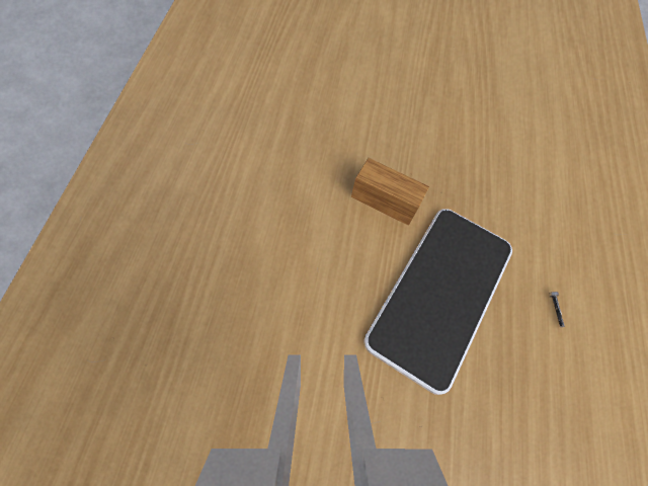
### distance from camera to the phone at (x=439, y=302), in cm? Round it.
I'd say 33 cm.

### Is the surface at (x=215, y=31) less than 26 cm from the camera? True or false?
False

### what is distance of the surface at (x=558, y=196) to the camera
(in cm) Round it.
40 cm.

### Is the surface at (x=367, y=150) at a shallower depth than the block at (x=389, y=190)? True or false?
False

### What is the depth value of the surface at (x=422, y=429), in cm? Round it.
30 cm.

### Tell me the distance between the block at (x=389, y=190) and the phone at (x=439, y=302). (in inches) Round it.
Just about 4 in.

